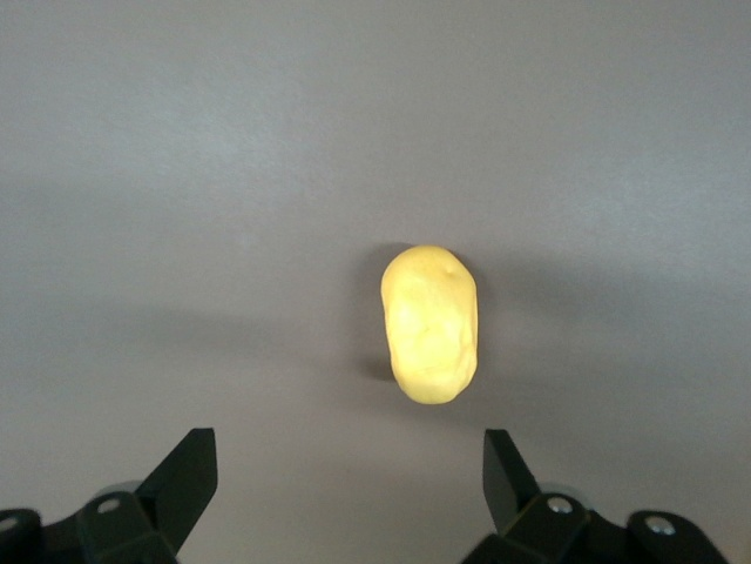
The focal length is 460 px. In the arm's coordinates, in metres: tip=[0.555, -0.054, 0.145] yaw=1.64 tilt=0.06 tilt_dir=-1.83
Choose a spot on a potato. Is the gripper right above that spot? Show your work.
Potato: at (428, 290)
Spot straight below the gripper: (376, 363)
Offset right in the image ≈ 0.034 m
Offset up in the image ≈ 0.054 m
Image right, in the arm's axes = (cos(yaw), sin(yaw)) = (cos(1.64), sin(1.64)) = (-0.069, 0.998)
Image up, in the arm's axes = (-sin(yaw), cos(yaw)) = (-0.998, -0.069)
Move = offset right × image right + offset up × image up = 0.034 × (-0.069, 0.998) + 0.054 × (-0.998, -0.069) = (-0.056, 0.030) m
Target = tip + move = (0.555, -0.054) + (-0.056, 0.030) = (0.499, -0.024) m
Length of the move = √((-0.056)² + 0.030²) = 0.064 m
Lined up (within 0.02 m)? 0.064 ≥ 0.02, so no
